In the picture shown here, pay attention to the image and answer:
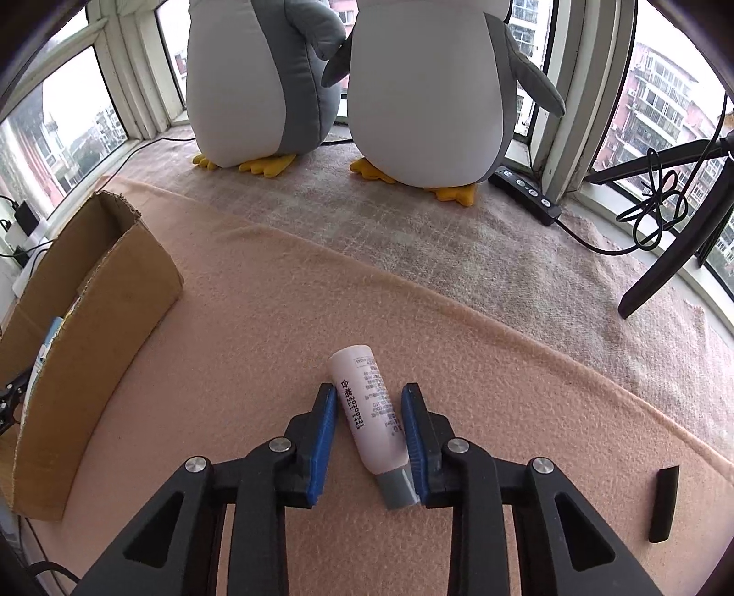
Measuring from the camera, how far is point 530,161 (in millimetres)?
206

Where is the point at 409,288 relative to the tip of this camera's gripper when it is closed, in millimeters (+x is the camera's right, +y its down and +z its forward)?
(22, -53, 26)

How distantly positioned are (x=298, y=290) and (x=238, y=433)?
8.5cm

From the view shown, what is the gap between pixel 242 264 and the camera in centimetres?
17.2

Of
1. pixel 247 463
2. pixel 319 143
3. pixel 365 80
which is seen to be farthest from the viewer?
pixel 319 143

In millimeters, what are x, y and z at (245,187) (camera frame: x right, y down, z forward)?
(-112, -120, 222)

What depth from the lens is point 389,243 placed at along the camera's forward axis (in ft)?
0.581

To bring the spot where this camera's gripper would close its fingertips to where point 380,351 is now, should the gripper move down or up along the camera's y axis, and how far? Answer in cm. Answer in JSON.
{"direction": "up", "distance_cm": 2.0}

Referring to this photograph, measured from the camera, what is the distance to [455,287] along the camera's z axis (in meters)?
0.159

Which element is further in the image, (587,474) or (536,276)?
(536,276)

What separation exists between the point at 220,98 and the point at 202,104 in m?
0.030

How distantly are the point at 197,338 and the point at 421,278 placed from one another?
0.454ft

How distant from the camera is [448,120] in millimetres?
140

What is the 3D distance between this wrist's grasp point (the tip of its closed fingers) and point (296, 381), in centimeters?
3.7

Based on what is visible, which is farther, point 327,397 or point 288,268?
point 288,268

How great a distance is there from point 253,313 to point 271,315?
1.2 cm

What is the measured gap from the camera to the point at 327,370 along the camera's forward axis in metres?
0.136

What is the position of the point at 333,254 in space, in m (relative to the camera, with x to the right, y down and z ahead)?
(-0.022, -0.039, 0.170)

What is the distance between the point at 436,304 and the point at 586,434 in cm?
11.4

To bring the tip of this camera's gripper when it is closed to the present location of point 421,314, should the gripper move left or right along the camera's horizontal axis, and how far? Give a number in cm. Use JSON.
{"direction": "right", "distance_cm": 2.7}

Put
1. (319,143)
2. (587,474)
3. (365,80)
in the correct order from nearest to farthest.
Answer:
(587,474), (365,80), (319,143)

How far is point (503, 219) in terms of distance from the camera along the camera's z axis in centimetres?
18.6

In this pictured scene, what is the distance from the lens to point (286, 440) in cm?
8.0

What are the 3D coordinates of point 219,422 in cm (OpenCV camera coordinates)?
(-7.6, 5.3, 12.4)

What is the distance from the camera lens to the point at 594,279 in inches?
6.23

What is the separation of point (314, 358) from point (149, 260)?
0.114 metres

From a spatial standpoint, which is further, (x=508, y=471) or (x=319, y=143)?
(x=319, y=143)
